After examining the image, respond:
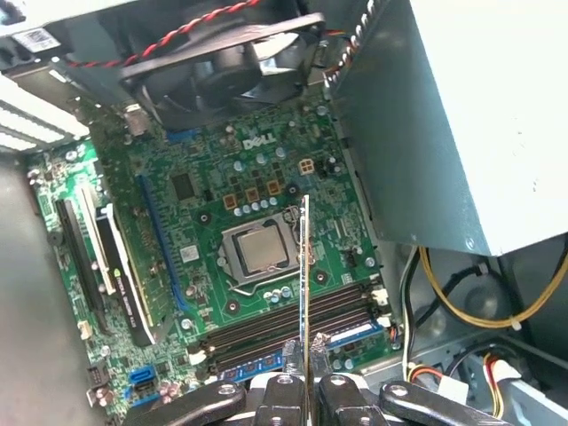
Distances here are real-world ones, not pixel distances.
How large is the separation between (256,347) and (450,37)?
240 mm

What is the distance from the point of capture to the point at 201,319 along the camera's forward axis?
282 millimetres

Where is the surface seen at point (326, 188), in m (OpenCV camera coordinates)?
(0.036, -0.024, 0.292)

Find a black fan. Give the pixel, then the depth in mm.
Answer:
(221, 67), 172 mm

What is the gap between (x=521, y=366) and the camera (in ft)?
0.774

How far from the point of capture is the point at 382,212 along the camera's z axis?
0.272m

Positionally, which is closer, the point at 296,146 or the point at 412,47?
the point at 412,47

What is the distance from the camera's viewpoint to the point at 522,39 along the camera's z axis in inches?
6.09

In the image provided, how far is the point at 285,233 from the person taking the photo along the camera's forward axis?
0.933 feet

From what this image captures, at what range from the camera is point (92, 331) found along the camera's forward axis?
27.4 centimetres

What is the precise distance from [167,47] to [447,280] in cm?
28.3

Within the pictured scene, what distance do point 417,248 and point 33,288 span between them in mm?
288

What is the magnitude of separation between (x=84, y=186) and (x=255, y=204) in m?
0.130

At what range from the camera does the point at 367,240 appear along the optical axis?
0.294 m

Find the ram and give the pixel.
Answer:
[305,267]

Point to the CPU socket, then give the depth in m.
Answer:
(258,248), 0.281 m

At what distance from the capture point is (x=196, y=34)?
141 millimetres

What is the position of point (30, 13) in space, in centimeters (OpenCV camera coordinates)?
(-9.1, -7.4, 12.6)

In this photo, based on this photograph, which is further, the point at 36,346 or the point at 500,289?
the point at 500,289

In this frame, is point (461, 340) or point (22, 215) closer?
point (22, 215)

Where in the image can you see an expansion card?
(120, 267)
